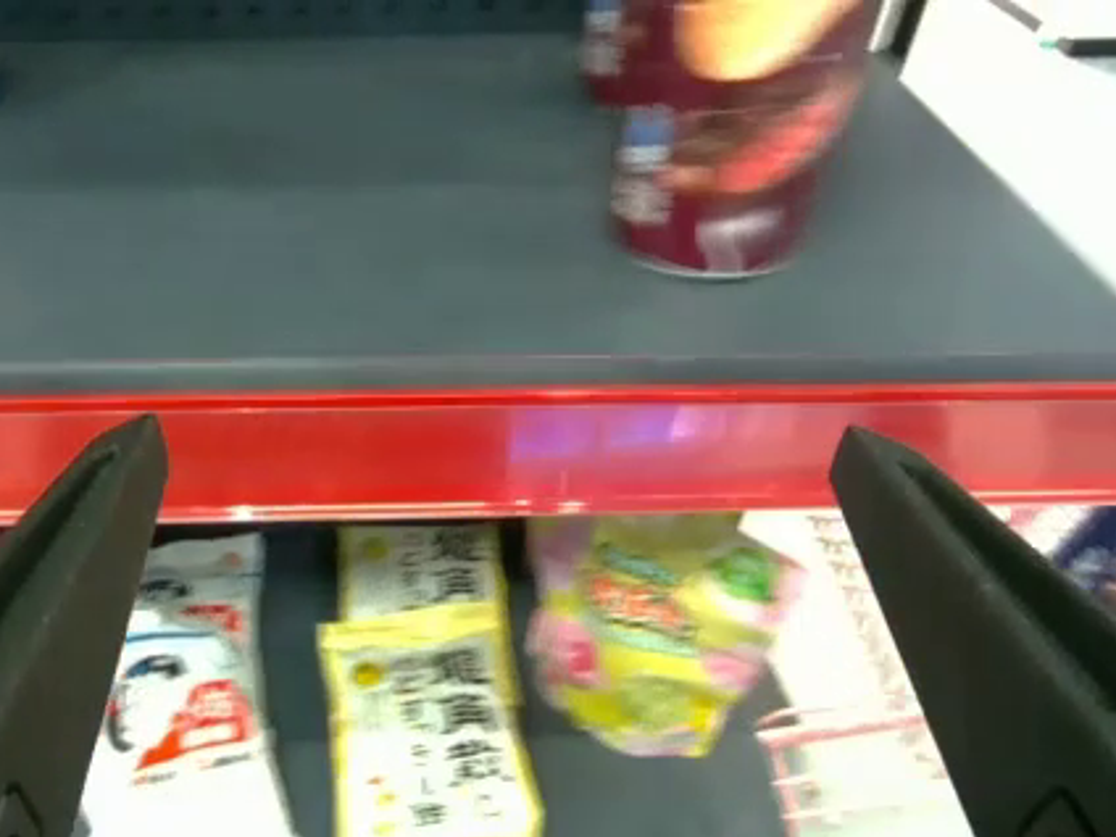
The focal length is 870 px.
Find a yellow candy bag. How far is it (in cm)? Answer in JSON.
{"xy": [438, 801], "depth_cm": 53.9}
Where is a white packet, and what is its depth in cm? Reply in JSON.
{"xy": [182, 801], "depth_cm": 52.5}
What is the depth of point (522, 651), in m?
0.640
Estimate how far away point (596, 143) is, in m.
0.358
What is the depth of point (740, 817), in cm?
55.8
